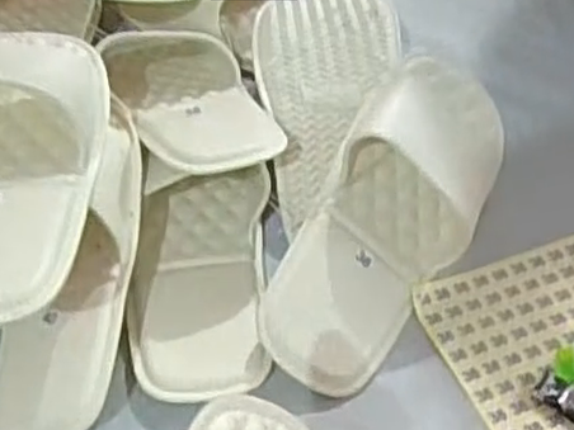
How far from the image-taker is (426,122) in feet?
1.765

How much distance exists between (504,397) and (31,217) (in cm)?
27.5

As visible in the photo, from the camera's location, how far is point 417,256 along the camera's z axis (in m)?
0.537

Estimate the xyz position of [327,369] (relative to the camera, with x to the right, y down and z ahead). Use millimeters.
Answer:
(22, 85, 482)

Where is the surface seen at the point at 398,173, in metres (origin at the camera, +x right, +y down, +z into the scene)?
(0.070, -0.026, 0.548)

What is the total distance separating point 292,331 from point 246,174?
13.9cm

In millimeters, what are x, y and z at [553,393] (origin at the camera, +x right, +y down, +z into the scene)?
(149, 100, 490)

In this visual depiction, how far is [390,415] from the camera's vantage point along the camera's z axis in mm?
481

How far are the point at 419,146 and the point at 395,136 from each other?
0.016m

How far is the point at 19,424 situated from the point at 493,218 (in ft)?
1.051

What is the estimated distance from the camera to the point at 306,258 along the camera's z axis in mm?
503

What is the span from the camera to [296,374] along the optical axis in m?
0.479

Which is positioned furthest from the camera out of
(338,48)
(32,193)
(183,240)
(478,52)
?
(478,52)

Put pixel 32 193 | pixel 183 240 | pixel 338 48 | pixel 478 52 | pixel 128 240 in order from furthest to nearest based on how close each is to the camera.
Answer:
pixel 478 52 → pixel 338 48 → pixel 183 240 → pixel 128 240 → pixel 32 193

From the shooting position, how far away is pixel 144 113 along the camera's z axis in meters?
0.566

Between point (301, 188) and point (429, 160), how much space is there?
8.6 centimetres

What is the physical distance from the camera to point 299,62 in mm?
602

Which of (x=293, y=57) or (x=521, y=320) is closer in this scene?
(x=521, y=320)

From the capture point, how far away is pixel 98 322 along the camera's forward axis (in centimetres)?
47.0

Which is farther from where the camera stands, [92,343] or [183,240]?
[183,240]

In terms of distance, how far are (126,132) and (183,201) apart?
0.198 feet

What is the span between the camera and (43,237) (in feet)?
1.422
